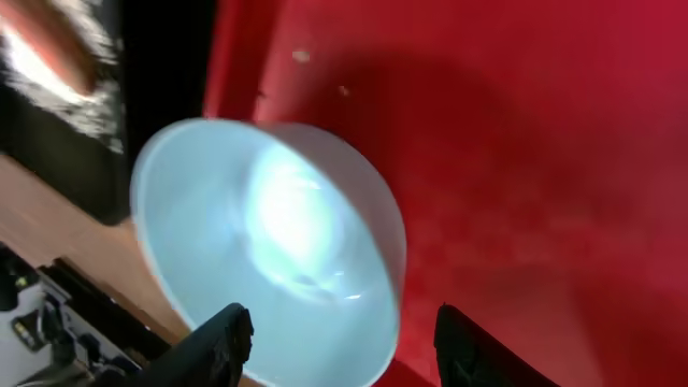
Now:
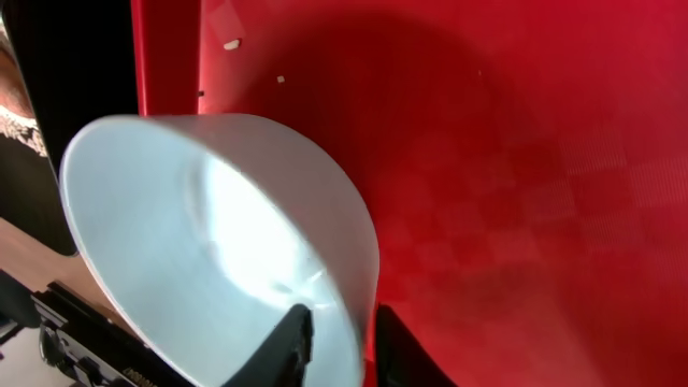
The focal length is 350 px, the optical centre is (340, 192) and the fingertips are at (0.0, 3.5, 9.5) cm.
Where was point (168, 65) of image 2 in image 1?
[243, 68]
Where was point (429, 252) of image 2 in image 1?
[454, 250]
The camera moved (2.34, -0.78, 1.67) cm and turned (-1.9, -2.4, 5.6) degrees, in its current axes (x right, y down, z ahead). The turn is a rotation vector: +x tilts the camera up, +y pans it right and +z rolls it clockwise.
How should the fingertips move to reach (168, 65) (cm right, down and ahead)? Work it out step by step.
In image 1: (243, 68)
Lens distortion: small
With the camera's turn undone = (243, 68) rotated by (1.9, 2.4, -5.6) degrees = (245, 66)
Disparity in x = 245 - 168 = 77 px
Pixels from centre = 245 - 340 = -95 px
Depth = (focal length * move right - pixels from centre * move ahead) / disparity = (350 * 2.34 - (-95) * 1.67) / 77 = (819 - (-158.65)) / 77 = 977.65 / 77 = 12.7 cm
Right of the camera = (x - centre x) * depth / focal length = (168 - 340) * 12.7 / 350 = -6.2 cm
Down from the camera = (y - centre y) * depth / focal length = (65 - 192) * 12.7 / 350 = -4.6 cm
From the fingertips = (right, down, depth) - fingertips = (-6.2, -4.6, 12.7) - (0.0, 3.5, 9.5) = (-6.2, -8.1, 3.2) cm
If I closed now, would that point be between the fingertips? no
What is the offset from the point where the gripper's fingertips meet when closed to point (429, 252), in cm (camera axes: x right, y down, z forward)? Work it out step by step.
In image 1: (454, 250)
Lens distortion: small
With the camera's turn undone = (454, 250) rotated by (1.9, 2.4, -5.6) degrees = (475, 227)
Disparity in x = 475 - 429 = 46 px
Pixels from centre = 475 - 340 = 135 px
Depth = (focal length * move right - pixels from centre * move ahead) / disparity = (350 * 2.34 - 135 * 1.67) / 46 = (819 - 225.45) / 46 = 593.55 / 46 = 12.9 cm
Right of the camera = (x - centre x) * depth / focal length = (429 - 340) * 12.9 / 350 = 3.3 cm
Down from the camera = (y - centre y) * depth / focal length = (252 - 192) * 12.9 / 350 = 2.2 cm
From the fingertips = (right, down, depth) - fingertips = (3.3, 2.2, 12.9) - (0.0, 3.5, 9.5) = (3.3, -1.3, 3.4) cm
If I closed now, would that point be between the fingertips? no
